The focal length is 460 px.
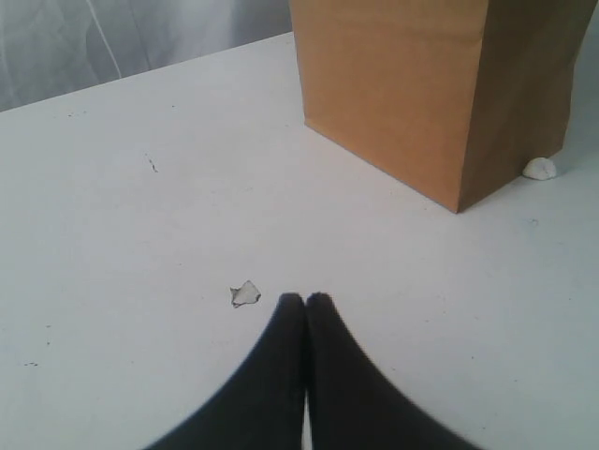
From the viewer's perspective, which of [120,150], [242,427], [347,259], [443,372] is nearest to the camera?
[242,427]

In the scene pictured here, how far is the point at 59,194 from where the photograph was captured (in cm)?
45.6

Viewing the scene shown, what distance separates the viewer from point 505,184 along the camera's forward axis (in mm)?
386

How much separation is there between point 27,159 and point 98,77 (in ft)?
0.898

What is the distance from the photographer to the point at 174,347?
29.5 centimetres

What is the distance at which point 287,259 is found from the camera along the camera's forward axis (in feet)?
1.136

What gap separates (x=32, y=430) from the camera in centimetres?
26.1

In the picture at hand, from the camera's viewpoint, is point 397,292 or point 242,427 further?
point 397,292

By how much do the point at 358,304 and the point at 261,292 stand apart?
0.225ft

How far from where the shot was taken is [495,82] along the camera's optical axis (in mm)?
300

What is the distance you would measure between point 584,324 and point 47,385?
12.75 inches

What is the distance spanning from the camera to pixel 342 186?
41.1cm

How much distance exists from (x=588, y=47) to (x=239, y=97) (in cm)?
44.0

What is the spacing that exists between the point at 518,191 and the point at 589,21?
13.3cm

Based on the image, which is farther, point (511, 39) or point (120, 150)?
point (120, 150)

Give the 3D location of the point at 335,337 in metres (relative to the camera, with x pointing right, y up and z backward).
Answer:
(0.008, -0.027, -0.092)

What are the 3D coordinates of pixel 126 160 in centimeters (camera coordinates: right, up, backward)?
(-18.2, 4.6, -49.3)

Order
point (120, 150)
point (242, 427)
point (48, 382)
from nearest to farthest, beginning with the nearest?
point (242, 427) → point (48, 382) → point (120, 150)

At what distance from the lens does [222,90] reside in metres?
0.608

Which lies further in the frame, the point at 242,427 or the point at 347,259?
the point at 347,259

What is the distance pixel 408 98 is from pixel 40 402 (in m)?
0.312

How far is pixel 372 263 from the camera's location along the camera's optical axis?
1.087 ft

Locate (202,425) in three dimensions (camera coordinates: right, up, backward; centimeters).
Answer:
(-1.3, -3.1, -6.5)
